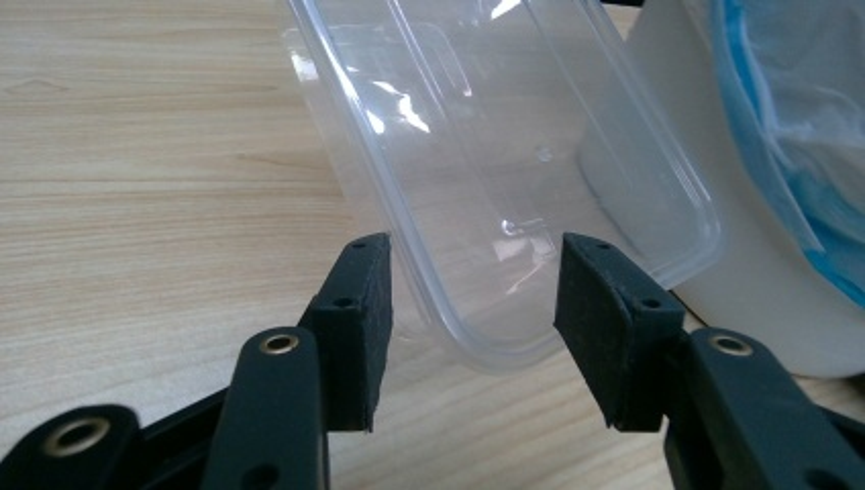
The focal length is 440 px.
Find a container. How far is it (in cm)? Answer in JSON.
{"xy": [502, 148], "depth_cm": 24.2}
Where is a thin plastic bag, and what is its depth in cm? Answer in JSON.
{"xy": [788, 43], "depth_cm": 13.1}
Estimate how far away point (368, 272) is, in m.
0.09
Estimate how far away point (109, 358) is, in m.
0.13
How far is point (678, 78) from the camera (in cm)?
17.6
